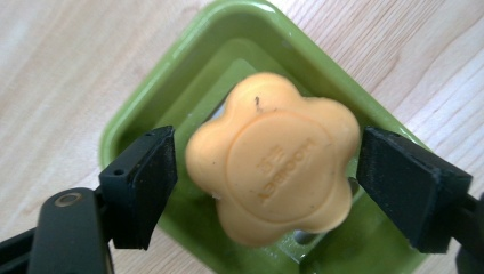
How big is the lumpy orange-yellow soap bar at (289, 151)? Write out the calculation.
True size ≈ 5.8 cm
Endpoints: (224, 228), (334, 100)
Apparent size = √((334 - 224)² + (228 - 100)²) = 169 px
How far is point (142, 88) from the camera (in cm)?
9.3
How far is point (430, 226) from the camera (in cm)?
6.4
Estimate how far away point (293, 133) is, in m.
0.07
